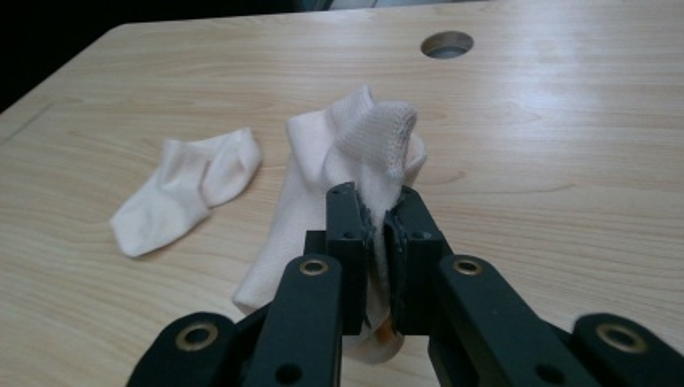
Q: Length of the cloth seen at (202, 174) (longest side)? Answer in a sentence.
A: That's around 13.2 cm.
